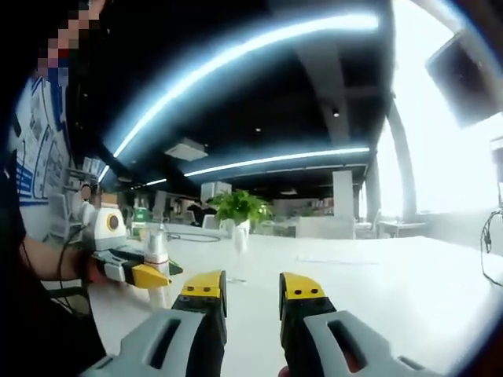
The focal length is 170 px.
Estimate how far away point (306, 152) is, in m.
3.901
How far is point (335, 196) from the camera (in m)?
4.626
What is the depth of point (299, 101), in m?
2.422
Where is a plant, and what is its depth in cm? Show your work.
Position in the image: (238, 206)
Edge pixels: (238, 190), (242, 222)
Size in pixels = √((242 − 238)² + (222 − 190)²) = 32 px
Actual size ≈ 19.4 cm
Depth = focal length × actual size / size in pixels = 170 × 19.4 / 32 = 103.1 cm
